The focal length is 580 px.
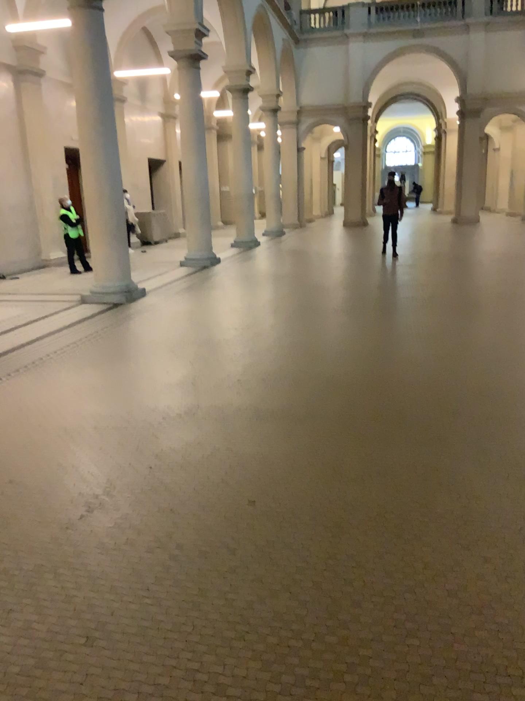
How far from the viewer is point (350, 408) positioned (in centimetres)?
411

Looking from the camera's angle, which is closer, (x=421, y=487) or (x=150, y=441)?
(x=421, y=487)

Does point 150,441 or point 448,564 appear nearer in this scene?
point 448,564

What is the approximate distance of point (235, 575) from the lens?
93.1 inches

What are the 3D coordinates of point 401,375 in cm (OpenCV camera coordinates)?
(114, 26, 471)

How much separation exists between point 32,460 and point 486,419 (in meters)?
2.87

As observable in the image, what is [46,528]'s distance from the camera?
274 centimetres

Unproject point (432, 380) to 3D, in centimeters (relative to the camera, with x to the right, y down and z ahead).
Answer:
(134, 30, 457)

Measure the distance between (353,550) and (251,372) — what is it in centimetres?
259

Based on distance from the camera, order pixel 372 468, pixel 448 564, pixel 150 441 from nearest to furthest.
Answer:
1. pixel 448 564
2. pixel 372 468
3. pixel 150 441

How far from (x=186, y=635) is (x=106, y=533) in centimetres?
78

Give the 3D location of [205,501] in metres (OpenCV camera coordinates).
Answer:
(-0.29, 0.80, 2.96)

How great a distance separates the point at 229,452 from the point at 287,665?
5.48ft

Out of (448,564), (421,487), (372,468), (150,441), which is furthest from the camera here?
(150,441)

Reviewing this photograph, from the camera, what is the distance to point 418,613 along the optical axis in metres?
2.12

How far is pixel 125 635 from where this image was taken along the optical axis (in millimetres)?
2066

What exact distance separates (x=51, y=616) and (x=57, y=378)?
119 inches

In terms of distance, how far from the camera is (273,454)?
3459 millimetres

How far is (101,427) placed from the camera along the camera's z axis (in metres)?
3.93

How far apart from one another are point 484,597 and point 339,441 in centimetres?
149

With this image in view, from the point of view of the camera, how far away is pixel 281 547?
2537mm

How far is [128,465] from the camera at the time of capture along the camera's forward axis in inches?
133
